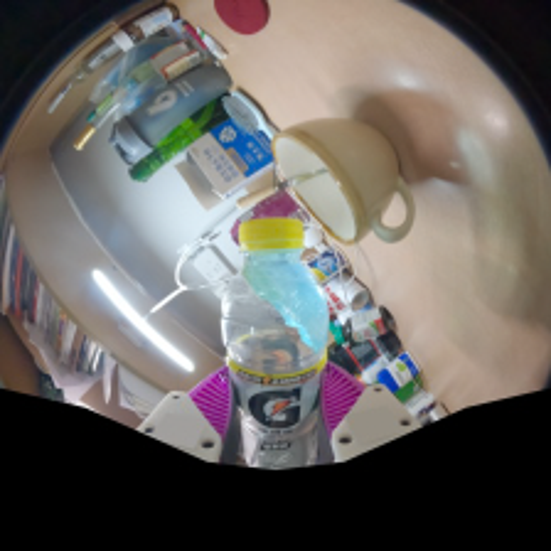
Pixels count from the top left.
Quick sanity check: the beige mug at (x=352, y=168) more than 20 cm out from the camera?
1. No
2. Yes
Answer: 1. No
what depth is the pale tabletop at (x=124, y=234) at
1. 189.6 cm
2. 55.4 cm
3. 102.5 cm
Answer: 2. 55.4 cm
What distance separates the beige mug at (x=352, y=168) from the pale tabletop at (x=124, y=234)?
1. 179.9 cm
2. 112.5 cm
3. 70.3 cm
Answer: 3. 70.3 cm
